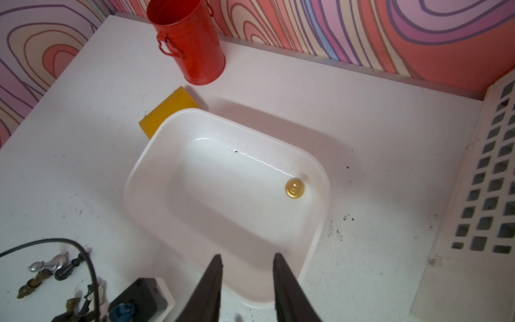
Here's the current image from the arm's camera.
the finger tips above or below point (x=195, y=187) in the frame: Below
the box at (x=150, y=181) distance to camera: 285 mm
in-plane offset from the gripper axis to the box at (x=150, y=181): Left by 157 mm / down by 67 mm
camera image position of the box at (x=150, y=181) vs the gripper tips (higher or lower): Higher
